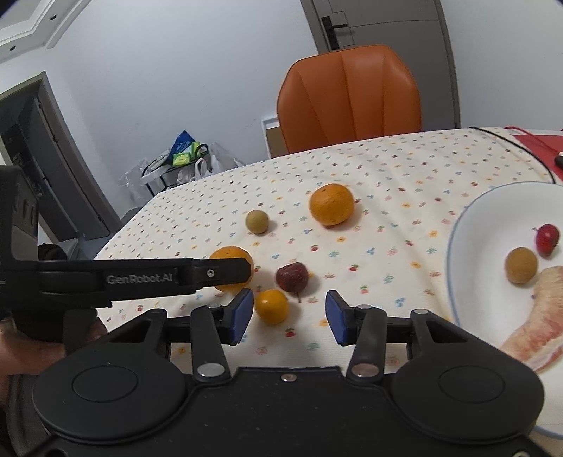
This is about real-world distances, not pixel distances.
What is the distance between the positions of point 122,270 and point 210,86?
6.444ft

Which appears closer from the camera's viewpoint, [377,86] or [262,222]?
[262,222]

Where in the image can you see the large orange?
[231,253]

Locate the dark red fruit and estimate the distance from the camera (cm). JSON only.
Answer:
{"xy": [292, 278], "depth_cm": 19.9}

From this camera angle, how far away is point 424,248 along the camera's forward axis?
0.200 meters

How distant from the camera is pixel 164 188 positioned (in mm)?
2110

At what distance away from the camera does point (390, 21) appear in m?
1.163

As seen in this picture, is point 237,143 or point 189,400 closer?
point 189,400

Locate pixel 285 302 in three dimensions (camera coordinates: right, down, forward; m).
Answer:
(-0.003, 0.052, 0.187)

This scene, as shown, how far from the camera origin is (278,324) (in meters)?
0.190

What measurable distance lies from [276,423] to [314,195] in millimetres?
230

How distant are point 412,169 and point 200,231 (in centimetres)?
29.1

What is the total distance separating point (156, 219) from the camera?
0.428 m

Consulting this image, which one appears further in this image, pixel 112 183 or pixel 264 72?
pixel 112 183

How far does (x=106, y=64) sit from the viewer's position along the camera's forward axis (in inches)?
60.36

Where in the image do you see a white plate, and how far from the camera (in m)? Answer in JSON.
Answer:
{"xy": [457, 246], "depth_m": 0.145}

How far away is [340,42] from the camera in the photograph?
132.9 cm

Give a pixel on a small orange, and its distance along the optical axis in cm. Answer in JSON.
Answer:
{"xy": [272, 306], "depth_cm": 18.1}

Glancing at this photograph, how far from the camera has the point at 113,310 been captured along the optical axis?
0.856 ft

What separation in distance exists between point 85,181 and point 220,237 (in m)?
2.838

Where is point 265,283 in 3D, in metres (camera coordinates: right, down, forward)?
(-0.021, 0.046, 0.228)
